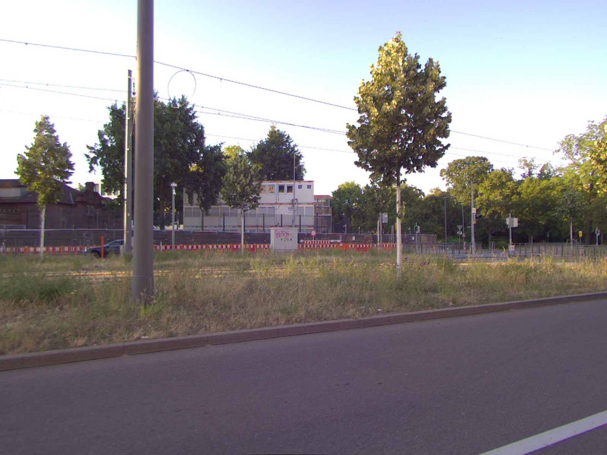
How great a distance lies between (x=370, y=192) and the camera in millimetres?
26377

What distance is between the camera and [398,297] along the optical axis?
24.3ft

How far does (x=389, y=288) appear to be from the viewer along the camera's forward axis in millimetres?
7547

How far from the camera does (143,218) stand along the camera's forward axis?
654 cm

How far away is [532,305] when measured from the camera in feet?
24.5

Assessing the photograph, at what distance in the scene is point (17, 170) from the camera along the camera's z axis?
16.4 m

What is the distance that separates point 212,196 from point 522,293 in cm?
3682

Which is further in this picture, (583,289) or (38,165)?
(38,165)

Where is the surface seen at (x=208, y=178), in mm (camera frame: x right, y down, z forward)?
(-10686, -5237, 41456)

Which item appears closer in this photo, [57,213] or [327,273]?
[327,273]

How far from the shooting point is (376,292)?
755 cm

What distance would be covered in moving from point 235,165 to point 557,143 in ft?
252

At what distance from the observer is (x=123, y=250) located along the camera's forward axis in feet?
54.4

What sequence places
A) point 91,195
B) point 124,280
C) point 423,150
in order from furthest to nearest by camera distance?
point 91,195, point 423,150, point 124,280

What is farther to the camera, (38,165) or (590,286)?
(38,165)

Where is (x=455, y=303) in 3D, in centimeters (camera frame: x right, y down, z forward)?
(274, 132, 687)

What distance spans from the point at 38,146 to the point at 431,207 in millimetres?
52419

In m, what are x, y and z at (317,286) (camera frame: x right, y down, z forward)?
(0.31, 1.28, 8.45)

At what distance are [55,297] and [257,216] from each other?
1636 inches

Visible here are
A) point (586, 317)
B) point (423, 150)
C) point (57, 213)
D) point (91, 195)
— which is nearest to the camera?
point (586, 317)

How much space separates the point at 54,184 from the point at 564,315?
65.2 feet

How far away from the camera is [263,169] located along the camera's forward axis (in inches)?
2385

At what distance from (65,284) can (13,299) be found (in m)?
0.82
